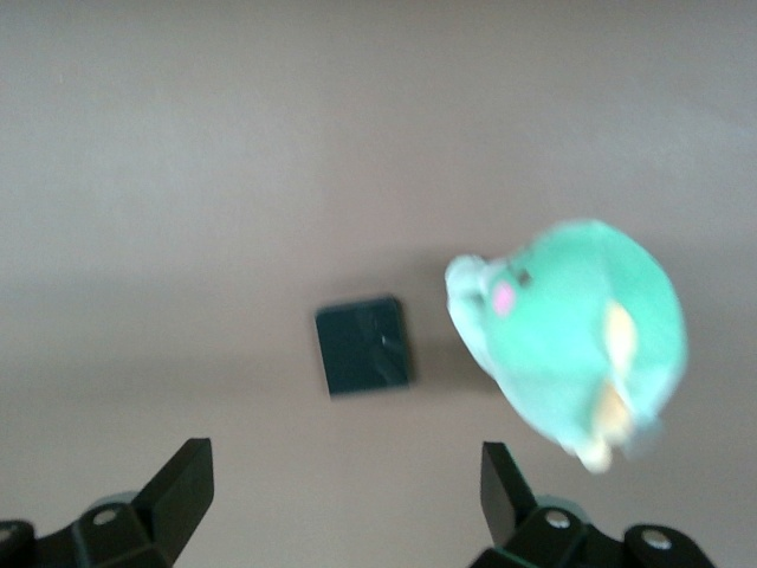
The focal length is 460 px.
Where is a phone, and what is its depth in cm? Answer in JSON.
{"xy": [363, 343], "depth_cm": 39.9}
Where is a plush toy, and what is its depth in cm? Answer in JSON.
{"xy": [574, 337], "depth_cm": 22.4}
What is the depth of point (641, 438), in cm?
41.6
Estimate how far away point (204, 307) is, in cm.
40.9
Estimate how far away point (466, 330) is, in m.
0.348
